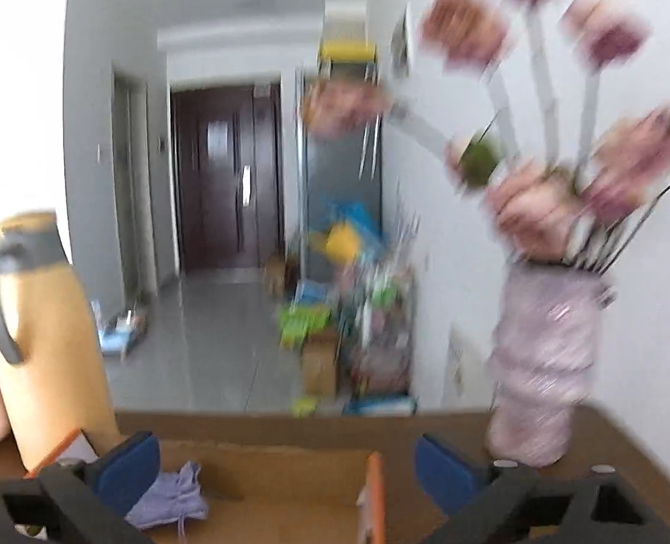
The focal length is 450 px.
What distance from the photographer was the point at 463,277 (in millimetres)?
1410

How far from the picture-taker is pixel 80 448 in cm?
40.0

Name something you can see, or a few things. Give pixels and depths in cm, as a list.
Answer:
- box [289,476]: 40.5 cm
- cloth [170,497]: 36.1 cm

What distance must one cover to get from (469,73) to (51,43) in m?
2.462

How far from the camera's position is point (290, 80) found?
4324 millimetres

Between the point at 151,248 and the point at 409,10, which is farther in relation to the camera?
the point at 151,248

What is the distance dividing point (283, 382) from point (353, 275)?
0.681m

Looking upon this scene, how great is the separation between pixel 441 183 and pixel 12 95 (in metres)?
2.600

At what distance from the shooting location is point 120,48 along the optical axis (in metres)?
3.033

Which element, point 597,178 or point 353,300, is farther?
point 353,300

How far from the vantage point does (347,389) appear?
7.139 feet

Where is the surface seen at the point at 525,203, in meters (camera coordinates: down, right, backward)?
(-0.051, 0.133, -0.295)

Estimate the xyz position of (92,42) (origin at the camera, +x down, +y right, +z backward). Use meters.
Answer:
(-1.695, -1.636, -2.552)

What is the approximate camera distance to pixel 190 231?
458.6 cm

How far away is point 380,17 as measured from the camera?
256.4 cm

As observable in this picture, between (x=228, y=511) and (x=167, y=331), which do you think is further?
(x=167, y=331)

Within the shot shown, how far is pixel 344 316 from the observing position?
2485mm

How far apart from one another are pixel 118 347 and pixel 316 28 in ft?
11.299
